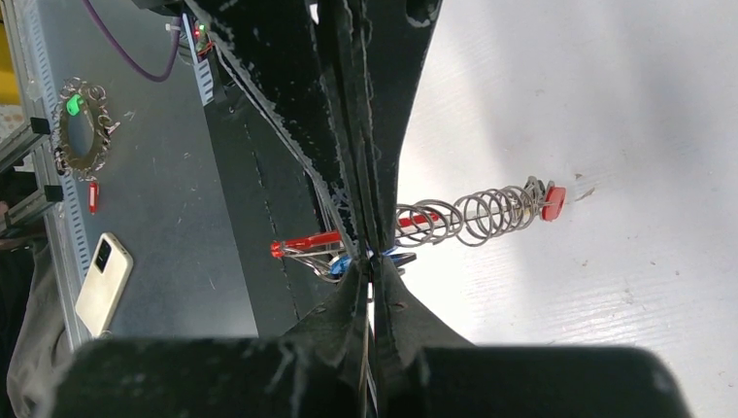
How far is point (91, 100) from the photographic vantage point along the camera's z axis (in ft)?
2.210

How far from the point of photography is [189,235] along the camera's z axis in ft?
1.879

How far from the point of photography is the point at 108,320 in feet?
2.200

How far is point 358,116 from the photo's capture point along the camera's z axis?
0.095m

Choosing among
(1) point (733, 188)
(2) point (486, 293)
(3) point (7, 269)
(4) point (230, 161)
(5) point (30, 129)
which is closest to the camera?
(1) point (733, 188)

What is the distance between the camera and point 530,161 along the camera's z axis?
14.08 inches

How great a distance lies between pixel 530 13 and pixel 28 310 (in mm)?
1032

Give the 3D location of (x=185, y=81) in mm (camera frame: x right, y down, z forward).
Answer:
(-246, -172, 567)

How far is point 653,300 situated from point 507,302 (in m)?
0.111

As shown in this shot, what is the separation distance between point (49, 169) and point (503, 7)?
793 millimetres

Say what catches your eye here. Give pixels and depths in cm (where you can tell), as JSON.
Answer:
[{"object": "phone", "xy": [102, 283], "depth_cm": 66.6}, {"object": "green tag", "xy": [74, 105], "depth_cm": 69.7}, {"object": "keyring", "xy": [478, 215]}]

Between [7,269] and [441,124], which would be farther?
[7,269]

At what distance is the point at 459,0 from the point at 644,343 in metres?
0.331

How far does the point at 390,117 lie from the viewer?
0.320 ft

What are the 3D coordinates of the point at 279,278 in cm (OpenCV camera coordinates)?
(-10.6, 8.2, 49.6)

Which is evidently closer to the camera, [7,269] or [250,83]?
[250,83]

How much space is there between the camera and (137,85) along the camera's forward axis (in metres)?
0.619

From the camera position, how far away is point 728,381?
0.969 ft
